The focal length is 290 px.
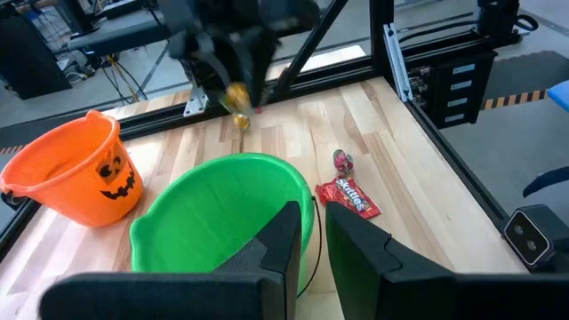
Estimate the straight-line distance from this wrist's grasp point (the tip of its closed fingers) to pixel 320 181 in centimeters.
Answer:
33.2

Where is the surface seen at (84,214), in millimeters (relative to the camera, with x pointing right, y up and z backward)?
(-304, -78, -429)

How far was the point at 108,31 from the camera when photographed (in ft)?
2.852

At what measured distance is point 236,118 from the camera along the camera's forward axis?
1.882 ft

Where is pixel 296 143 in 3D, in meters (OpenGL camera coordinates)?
(0.017, 0.034, -0.516)

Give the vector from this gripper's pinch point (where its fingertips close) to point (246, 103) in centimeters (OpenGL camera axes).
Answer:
(-5.6, 8.6, -21.8)

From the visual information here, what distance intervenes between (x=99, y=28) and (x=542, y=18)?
9.660 ft

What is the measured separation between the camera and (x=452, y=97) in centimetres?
64.4

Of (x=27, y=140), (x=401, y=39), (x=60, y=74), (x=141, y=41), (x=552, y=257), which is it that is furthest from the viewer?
(x=60, y=74)

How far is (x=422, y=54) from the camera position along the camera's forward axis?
0.607 metres

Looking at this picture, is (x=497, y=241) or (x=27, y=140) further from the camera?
(x=27, y=140)

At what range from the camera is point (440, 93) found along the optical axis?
636 mm

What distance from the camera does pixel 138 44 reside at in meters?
0.879

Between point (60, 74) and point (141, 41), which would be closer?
point (141, 41)

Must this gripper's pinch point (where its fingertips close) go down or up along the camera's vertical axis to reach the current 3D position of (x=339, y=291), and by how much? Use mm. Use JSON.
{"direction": "down", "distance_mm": 20}

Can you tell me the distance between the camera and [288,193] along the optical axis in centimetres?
29.9

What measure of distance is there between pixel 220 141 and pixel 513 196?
1308 mm

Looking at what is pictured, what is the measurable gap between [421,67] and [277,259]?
661 mm

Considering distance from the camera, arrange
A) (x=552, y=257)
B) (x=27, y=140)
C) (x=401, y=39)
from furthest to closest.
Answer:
(x=27, y=140), (x=401, y=39), (x=552, y=257)

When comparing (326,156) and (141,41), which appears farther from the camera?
(141,41)

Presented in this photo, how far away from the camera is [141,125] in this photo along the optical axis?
65.9 cm

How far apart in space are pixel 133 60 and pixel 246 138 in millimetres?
3844

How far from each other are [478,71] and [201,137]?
1.974ft

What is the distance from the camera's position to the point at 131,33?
0.848m

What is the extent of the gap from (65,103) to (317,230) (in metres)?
3.862

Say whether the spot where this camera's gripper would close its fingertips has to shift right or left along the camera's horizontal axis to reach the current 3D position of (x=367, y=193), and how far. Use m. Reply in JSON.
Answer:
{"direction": "right", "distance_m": 0.103}

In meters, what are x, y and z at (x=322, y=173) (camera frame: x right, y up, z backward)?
(0.055, -0.017, -0.450)
